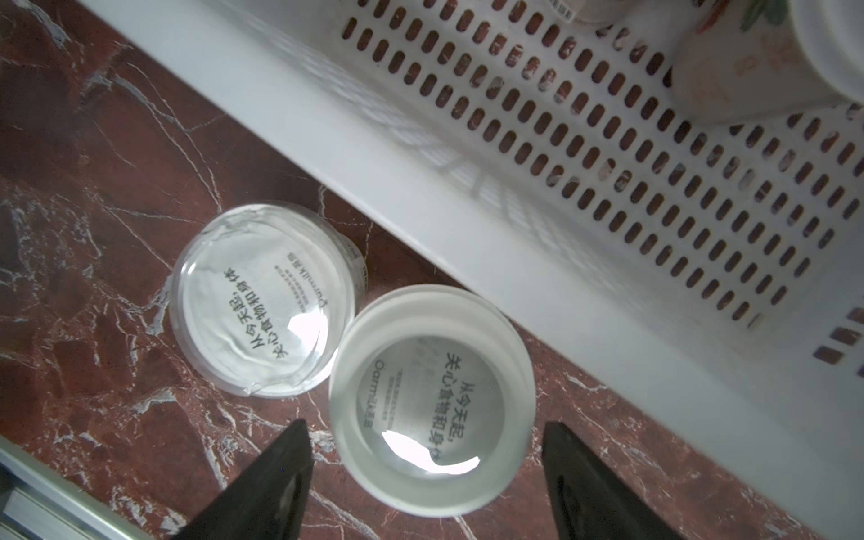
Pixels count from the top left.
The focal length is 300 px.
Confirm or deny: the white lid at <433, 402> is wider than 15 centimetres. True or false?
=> False.
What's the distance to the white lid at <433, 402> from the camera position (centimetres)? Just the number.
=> 10.5
